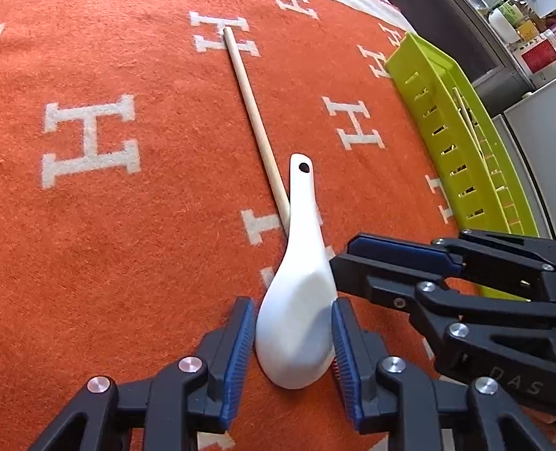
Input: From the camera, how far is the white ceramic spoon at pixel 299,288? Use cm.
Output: 12.5 cm
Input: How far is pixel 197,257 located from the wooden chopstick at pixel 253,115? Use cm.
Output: 8.5 cm
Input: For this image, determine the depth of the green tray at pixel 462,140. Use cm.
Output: 22.6 cm
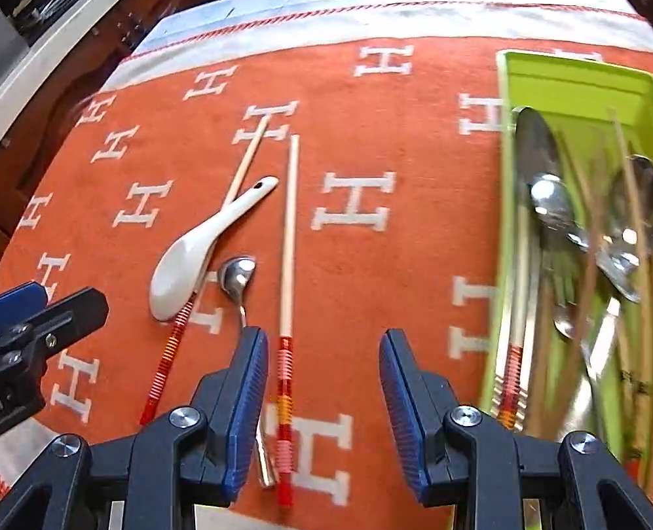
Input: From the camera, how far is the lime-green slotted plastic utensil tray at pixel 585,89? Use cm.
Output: 21.3 cm
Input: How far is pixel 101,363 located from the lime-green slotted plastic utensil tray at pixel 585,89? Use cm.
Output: 37.7 cm
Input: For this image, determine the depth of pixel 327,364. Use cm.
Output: 20.4 cm
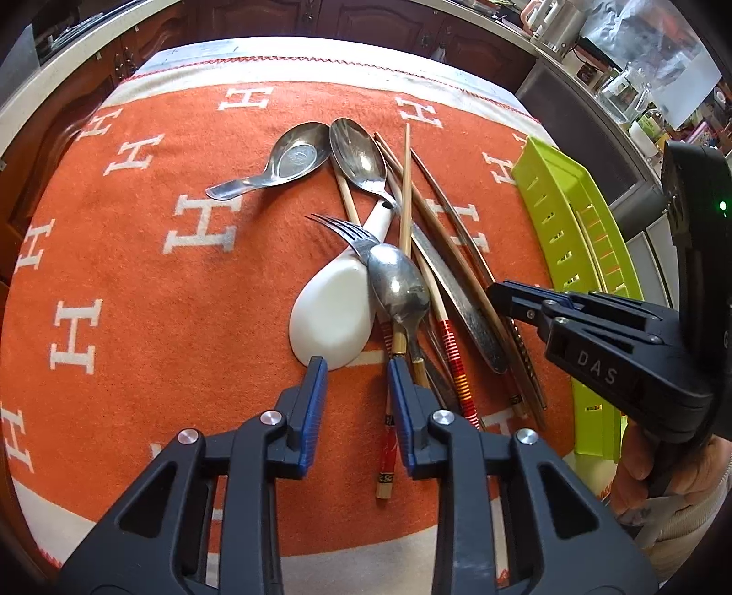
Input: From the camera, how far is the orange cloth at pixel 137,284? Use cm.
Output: 12.5 cm
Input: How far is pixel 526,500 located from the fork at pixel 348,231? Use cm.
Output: 13.9 cm
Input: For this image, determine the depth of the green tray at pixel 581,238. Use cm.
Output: 16.3 cm
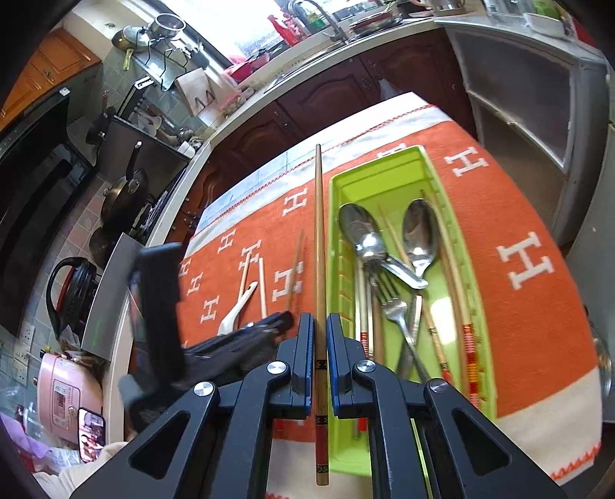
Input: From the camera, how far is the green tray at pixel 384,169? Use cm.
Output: 25.6 cm
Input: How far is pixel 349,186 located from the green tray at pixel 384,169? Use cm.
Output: 4.9 cm
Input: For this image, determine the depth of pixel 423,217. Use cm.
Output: 20.1 cm
